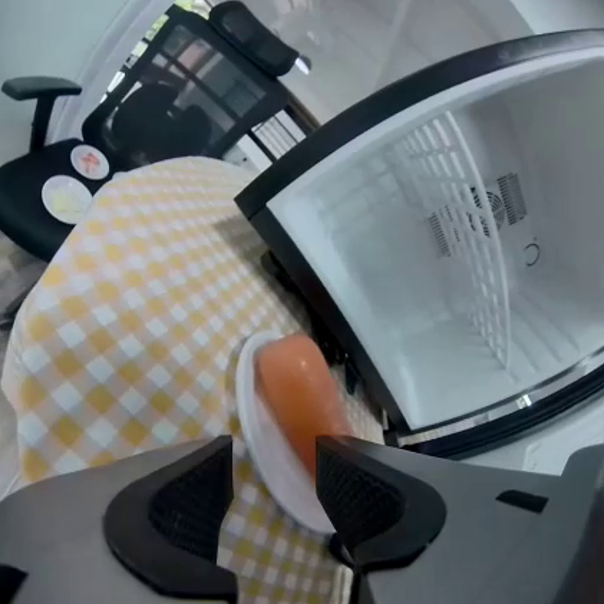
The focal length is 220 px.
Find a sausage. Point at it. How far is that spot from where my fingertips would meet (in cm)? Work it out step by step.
Where the fingertips would meet: pixel (286, 430), depth ≈ 11.0 cm
Sausage: pixel (303, 395), depth ≈ 13.0 cm
Ahead = object depth − fingertip depth = 13.0 − 11.0 = 2.0 cm
Right of the fingertips ≈ 1.2 cm
Down from the fingertips ≈ -1.4 cm
Total distance = √(ahead² + right² + down²) = √(2.0² + 1.2² + (-1.4)²) = 2.7 cm
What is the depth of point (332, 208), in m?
0.317
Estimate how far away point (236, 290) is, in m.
0.183
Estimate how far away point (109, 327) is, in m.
0.093
